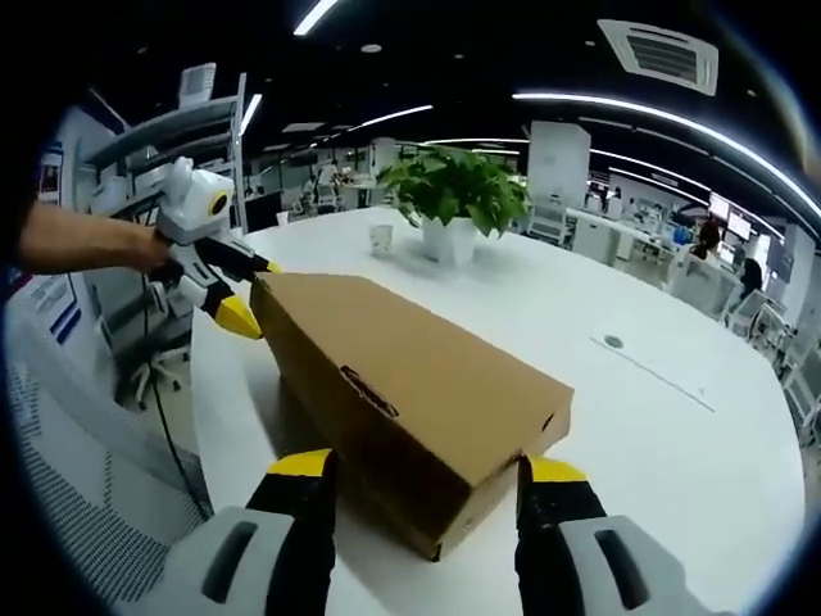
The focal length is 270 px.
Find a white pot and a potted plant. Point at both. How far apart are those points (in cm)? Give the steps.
White pot: pixel (449, 244), depth ≈ 65.6 cm
Potted plant: pixel (459, 193), depth ≈ 55.4 cm
Difference in the image plane ≈ 9.6 cm
Depth difference = 65.6 - 55.4 = 10.2 cm
Distance = √(difference in the image plane² + depth difference²) = √(9.6² + 10.2²) = 14.0 cm
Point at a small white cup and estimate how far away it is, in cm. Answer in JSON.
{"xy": [380, 231], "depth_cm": 70.7}
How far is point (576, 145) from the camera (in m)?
3.697
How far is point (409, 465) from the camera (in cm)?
8.8
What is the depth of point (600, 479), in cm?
19.9
